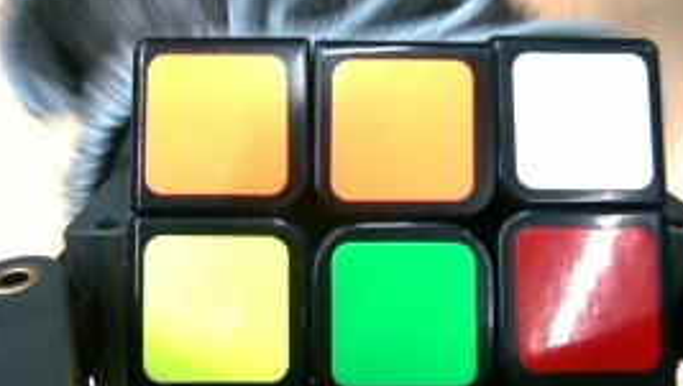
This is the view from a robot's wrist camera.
Tell me the distance from the viewpoint to the cube near (402,272). Tell me briefly. Answer: It's about 7.2 cm away.
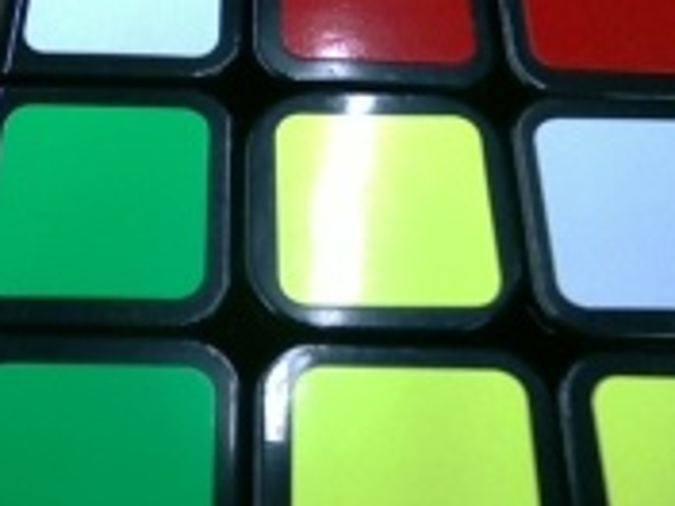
Tell me the distance from the viewpoint to the surface at (74,9). Tell me briefly. Answer: It's about 7.6 cm away.
